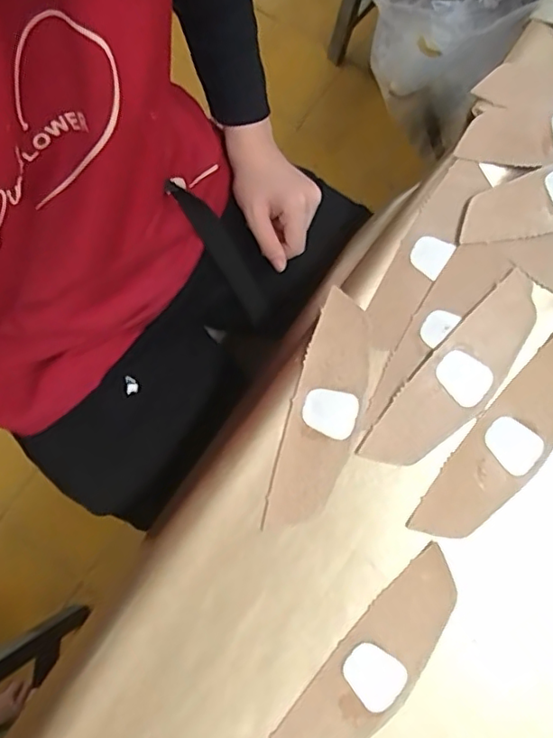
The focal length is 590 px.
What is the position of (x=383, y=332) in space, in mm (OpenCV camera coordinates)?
(81, -28, 443)

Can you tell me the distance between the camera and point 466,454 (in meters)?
0.43

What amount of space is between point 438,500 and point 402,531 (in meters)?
0.03

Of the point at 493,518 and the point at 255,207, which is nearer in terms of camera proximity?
the point at 493,518

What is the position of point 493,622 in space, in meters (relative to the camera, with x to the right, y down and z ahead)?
(0.147, 0.170, 0.404)

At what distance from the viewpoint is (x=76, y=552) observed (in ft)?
3.74

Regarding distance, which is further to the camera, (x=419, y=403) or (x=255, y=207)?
(x=255, y=207)

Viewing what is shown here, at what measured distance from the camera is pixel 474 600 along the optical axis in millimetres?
408

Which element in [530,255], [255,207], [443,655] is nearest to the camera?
[443,655]

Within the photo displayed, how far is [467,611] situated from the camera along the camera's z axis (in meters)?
0.41

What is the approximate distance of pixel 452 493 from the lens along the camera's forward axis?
422 mm

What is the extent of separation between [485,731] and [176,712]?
202mm

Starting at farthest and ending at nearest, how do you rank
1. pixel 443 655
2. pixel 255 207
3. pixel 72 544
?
1. pixel 72 544
2. pixel 255 207
3. pixel 443 655

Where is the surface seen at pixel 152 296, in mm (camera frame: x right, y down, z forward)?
(-103, -61, 496)

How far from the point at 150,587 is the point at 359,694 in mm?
157

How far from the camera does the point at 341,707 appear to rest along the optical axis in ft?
1.32

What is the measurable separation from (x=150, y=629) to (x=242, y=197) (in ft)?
1.16

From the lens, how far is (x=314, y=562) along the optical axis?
420mm

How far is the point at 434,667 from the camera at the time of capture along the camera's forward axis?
0.40 metres

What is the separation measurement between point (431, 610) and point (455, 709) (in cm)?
6.1

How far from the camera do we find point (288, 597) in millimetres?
416

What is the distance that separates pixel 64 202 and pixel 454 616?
0.36 meters

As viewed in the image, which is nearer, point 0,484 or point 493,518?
point 493,518
